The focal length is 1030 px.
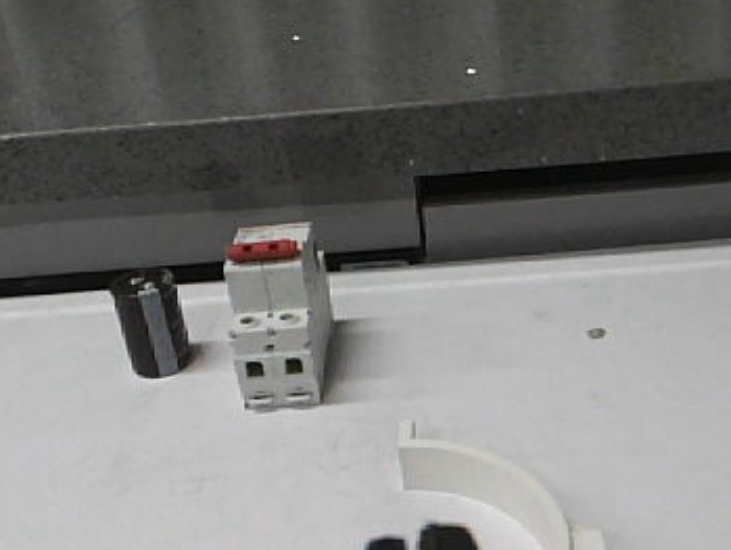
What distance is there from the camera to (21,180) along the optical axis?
55.6 centimetres

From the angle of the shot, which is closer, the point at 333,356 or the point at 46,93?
the point at 333,356

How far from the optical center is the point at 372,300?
0.546 meters

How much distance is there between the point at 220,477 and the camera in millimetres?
421

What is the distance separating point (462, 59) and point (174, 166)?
0.170 meters

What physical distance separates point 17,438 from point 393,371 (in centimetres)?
17.2

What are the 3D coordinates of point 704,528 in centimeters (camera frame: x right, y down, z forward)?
(12.1, 9.0, 35.8)

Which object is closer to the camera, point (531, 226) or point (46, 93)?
point (531, 226)

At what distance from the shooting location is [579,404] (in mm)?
436

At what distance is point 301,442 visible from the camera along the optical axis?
0.437 meters

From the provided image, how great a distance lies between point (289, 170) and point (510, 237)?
129mm

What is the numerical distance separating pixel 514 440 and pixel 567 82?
7.83 inches

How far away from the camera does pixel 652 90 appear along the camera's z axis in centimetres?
50.8

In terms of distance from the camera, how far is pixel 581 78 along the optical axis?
1.730 ft

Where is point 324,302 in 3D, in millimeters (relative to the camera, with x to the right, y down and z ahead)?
(-19, 13, 492)

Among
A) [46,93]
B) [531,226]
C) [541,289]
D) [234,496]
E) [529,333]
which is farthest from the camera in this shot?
[46,93]

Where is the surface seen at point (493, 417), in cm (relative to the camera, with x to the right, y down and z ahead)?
(5.5, 6.1, 43.5)

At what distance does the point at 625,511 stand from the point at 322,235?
0.876 ft

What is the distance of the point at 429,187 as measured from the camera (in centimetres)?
57.7

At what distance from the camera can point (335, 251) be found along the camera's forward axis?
58.9 centimetres

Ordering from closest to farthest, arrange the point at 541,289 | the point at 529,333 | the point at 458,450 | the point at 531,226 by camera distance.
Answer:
1. the point at 458,450
2. the point at 529,333
3. the point at 541,289
4. the point at 531,226

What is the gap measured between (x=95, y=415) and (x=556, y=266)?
25.0 cm

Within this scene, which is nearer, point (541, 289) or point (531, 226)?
point (541, 289)
